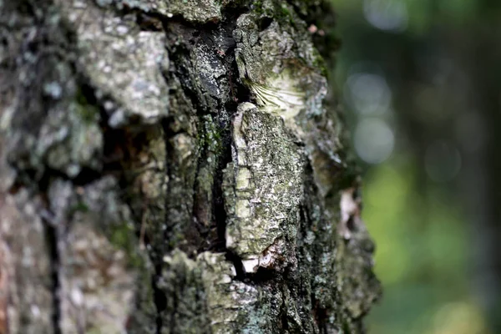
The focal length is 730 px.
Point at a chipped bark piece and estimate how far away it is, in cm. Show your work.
Pixel: (264, 188)
Opposite edges: (259, 109), (267, 265)
Apparent span = sqrt((267 - 259)**2 + (265 - 109)**2) = 156 px
True span ~ 8.2 cm
Distance from the camera = focal length * true span / apparent span = 730 * 8.2 / 156 = 38.4 cm
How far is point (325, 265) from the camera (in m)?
0.420
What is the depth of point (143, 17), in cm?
35.2
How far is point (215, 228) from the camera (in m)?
0.368
